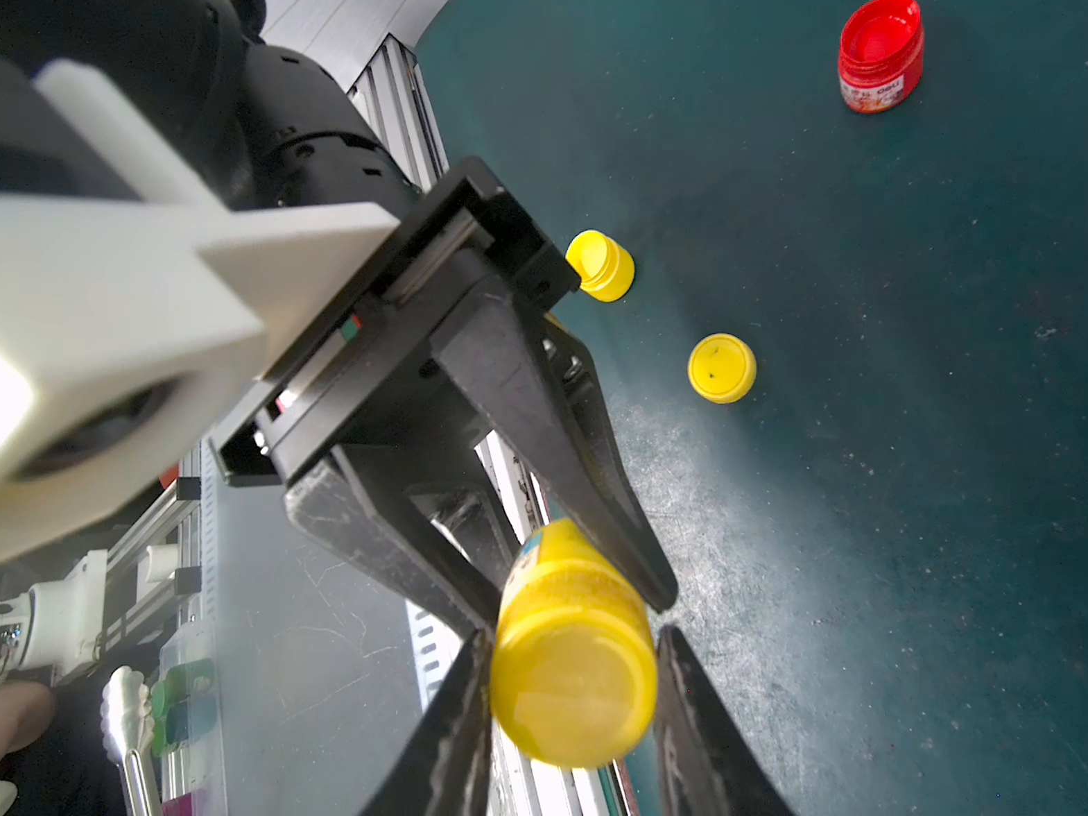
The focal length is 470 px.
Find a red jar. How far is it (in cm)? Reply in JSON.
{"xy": [881, 45], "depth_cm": 20.7}
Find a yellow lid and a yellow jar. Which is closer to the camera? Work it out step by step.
Yellow lid: pixel (720, 357), depth ≈ 24.5 cm
Yellow jar: pixel (576, 661), depth ≈ 7.8 cm
Depths: 7.8 < 24.5
Answer: yellow jar
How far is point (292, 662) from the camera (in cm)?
44.4
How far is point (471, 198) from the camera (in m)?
0.104
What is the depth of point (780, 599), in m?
0.221
